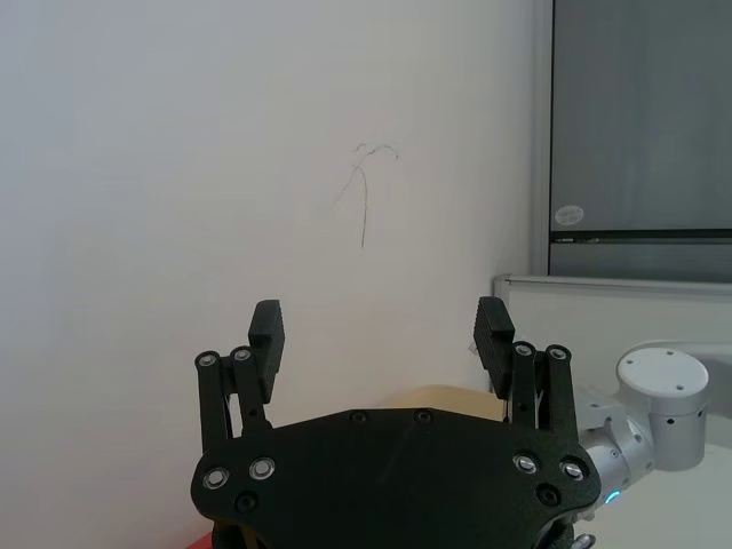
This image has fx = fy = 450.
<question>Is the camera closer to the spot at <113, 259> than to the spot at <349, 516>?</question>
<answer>no</answer>
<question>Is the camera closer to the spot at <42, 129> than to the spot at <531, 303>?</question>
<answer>yes</answer>
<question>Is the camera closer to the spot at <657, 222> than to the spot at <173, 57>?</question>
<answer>no</answer>
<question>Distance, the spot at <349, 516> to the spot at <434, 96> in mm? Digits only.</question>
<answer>809</answer>
